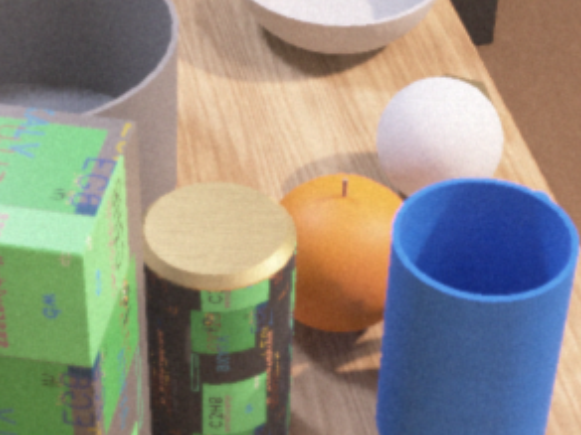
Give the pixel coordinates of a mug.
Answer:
(472, 348)

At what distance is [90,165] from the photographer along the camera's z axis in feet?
1.85

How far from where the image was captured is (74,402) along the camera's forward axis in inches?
22.63

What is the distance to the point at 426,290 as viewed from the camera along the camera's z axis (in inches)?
26.42

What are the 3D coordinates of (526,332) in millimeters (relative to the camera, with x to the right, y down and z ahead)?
(97, 47, 678)

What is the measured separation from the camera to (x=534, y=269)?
0.73m

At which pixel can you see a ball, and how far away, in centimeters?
[438, 136], 83.8 centimeters

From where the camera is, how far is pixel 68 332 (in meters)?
0.55

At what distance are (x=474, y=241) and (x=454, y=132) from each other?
111 millimetres

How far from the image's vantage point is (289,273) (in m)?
0.68

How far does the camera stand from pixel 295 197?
30.82 inches

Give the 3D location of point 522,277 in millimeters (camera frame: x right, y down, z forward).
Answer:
(104, 27, 744)

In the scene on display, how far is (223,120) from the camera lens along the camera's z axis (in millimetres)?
935

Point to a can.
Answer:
[219, 326]
